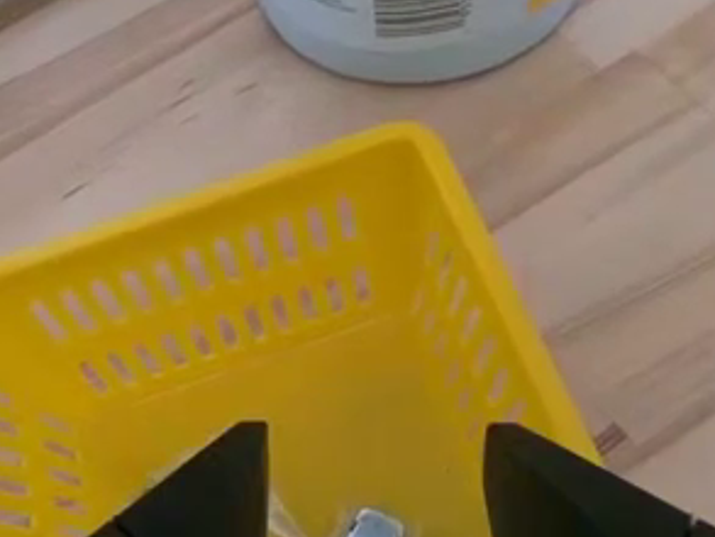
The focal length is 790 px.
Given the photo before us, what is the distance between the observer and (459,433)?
187 mm

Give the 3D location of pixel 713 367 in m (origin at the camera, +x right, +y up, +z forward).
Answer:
(0.087, -0.024, 0.197)

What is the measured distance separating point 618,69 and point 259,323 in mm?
133

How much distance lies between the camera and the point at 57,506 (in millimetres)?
170

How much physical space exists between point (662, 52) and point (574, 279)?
81 mm

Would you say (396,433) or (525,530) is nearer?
(525,530)

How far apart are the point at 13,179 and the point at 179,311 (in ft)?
0.315

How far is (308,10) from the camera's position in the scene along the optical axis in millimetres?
226

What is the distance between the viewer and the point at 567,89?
240 millimetres

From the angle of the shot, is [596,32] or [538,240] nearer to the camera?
[538,240]

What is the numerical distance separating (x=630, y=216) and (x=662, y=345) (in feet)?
0.124

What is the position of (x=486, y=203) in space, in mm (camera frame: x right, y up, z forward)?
(35, 18, 224)

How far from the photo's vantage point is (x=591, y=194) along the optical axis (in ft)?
0.729

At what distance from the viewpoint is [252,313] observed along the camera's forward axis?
0.190m

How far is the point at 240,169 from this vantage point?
0.772ft

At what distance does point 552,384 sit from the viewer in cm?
13.8

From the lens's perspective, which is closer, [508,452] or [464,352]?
[508,452]

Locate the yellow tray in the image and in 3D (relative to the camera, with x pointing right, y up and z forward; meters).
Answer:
(230, 320), at (-0.031, -0.013, 0.189)
